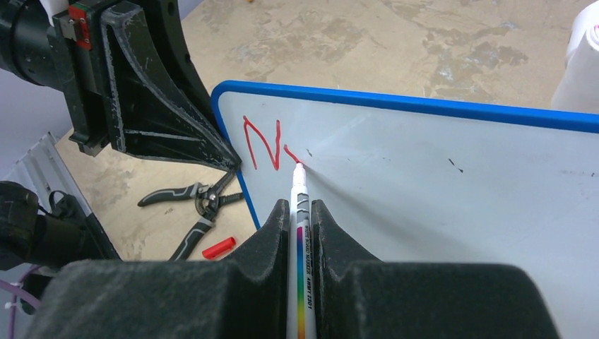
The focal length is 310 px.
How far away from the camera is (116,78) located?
0.561 feet

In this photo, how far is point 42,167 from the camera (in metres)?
0.573

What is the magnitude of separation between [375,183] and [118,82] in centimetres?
15.9

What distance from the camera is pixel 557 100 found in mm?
195

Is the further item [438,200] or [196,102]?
[196,102]

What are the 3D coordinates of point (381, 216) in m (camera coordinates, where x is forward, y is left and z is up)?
(0.197, -0.049, -0.027)

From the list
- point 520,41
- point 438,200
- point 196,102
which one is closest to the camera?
point 438,200

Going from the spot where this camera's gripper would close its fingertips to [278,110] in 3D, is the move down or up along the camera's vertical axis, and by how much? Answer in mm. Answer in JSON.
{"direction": "up", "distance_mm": 64}

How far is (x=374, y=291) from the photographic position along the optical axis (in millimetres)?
35

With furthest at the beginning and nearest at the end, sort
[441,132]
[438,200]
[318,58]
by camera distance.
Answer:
[318,58] > [438,200] > [441,132]

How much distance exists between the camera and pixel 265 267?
0.235ft

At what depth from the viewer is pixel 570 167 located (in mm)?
125

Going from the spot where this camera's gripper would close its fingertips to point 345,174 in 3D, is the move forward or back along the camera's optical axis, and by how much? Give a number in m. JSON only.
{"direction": "forward", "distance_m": 0.041}

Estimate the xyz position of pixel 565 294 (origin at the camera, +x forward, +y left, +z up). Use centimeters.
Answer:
(16.7, -14.3, -6.6)

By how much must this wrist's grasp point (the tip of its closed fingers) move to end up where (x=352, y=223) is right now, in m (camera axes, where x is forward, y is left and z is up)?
(0.068, -0.035, -0.009)

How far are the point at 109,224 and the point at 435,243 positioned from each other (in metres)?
0.464

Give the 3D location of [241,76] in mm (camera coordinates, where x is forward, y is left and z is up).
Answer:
(502, 104, 160)

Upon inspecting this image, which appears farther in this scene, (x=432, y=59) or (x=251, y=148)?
(x=432, y=59)

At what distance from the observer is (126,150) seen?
21.0 cm

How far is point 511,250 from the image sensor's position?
6.49 inches

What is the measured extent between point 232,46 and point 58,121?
39.4 cm

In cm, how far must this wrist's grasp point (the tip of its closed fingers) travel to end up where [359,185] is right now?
5.7

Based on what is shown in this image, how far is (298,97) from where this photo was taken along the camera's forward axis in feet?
0.549

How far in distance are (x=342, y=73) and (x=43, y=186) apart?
1.843ft

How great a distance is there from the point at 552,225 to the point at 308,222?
11.7 centimetres

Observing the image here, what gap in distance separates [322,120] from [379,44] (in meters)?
0.326

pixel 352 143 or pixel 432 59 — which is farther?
pixel 432 59
